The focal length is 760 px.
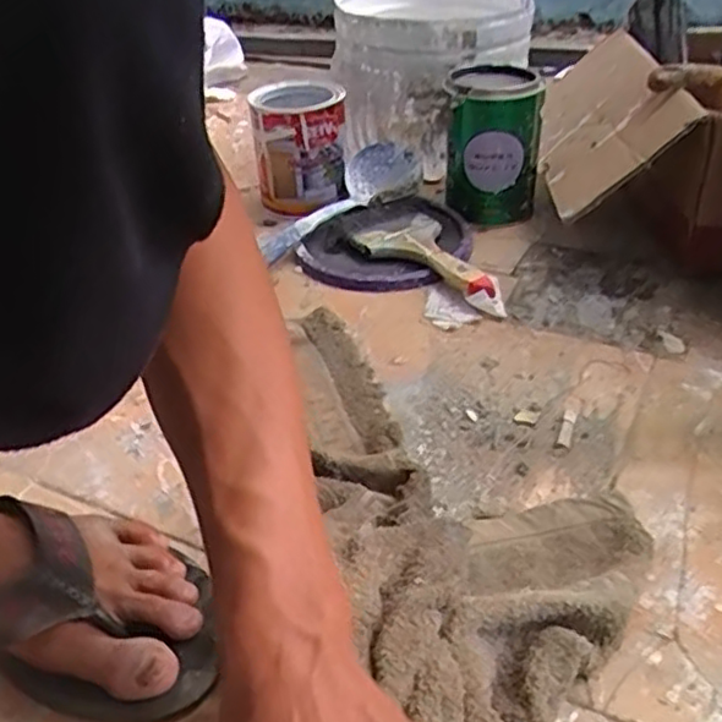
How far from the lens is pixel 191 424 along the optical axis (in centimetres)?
34.0

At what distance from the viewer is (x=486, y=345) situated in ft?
2.155

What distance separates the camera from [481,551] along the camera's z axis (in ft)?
1.546

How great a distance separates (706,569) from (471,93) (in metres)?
0.486

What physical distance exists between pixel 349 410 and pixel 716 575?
27.6 cm

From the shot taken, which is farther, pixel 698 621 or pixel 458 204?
pixel 458 204

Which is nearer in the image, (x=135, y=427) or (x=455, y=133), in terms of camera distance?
(x=135, y=427)

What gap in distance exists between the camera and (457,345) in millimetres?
659

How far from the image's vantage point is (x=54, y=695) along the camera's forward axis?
0.405 metres

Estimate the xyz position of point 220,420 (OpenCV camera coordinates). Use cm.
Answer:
(-6.1, 2.6, 33.5)

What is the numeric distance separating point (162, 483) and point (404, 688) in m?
0.256

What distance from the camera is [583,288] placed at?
712 millimetres

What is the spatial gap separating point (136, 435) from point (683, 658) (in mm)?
400

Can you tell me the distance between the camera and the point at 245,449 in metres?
0.333

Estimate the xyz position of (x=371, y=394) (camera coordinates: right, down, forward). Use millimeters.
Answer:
(8, 27, 603)

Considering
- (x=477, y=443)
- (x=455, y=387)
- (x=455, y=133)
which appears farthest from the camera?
(x=455, y=133)

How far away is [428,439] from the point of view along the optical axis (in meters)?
0.564

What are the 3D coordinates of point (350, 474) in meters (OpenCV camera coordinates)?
(-0.007, 0.076, 0.515)

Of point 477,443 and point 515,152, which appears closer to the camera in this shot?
point 477,443

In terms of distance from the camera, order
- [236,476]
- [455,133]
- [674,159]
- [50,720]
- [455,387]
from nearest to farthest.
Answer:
[236,476] < [50,720] < [455,387] < [674,159] < [455,133]

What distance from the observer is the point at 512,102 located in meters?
0.770

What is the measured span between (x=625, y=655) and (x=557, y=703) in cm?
6.3

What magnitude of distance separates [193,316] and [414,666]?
0.621 ft
